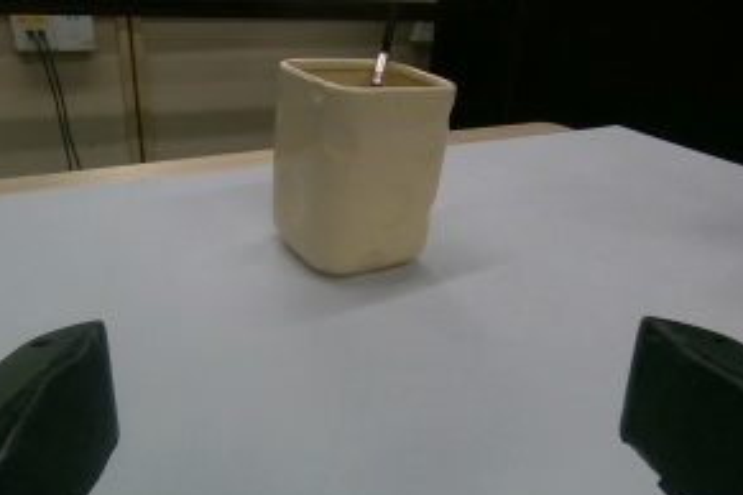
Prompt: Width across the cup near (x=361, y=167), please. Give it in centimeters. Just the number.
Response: 9.7

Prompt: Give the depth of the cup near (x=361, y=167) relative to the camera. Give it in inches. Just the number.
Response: 11.3

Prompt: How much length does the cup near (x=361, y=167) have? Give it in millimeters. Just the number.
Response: 136

